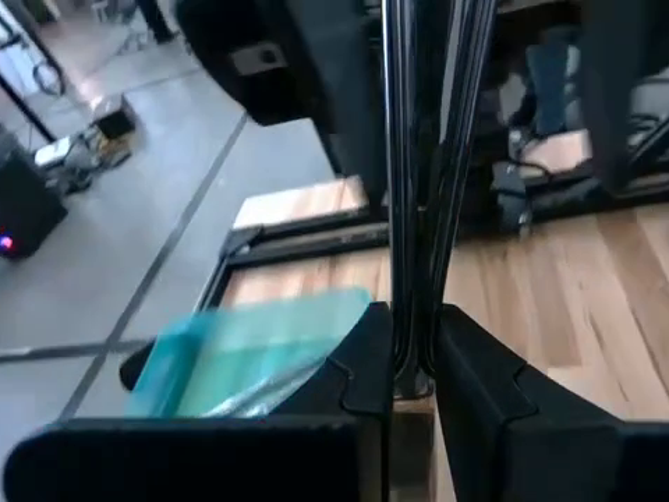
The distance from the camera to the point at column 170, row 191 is 3224 mm.
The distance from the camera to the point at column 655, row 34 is 107 mm.
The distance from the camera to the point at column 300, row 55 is 129 mm.
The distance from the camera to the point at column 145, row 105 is 4961 mm.
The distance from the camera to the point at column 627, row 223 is 491 mm.
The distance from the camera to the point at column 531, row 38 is 137 mm.
